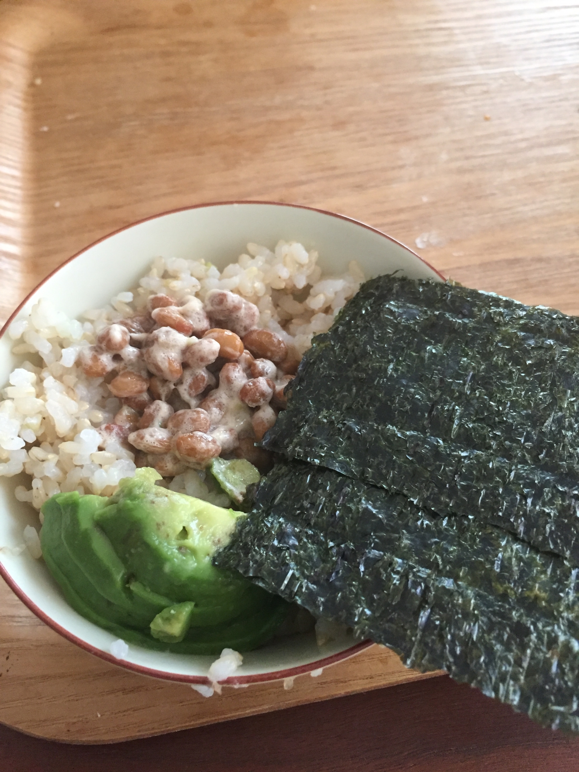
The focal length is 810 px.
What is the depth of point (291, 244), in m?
0.260
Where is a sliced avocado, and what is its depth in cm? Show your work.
Position in the image: (153, 569)
Edges: (42, 508), (274, 631)
Apparent size = √((274 - 42)² + (631 - 508)²) = 263 px
Physical size ≈ 6.3 cm
Depth = focal length · physical size / apparent size = 810 · 6.3 / 263 = 19.4 cm
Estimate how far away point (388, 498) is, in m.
0.201
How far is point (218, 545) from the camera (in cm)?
19.7
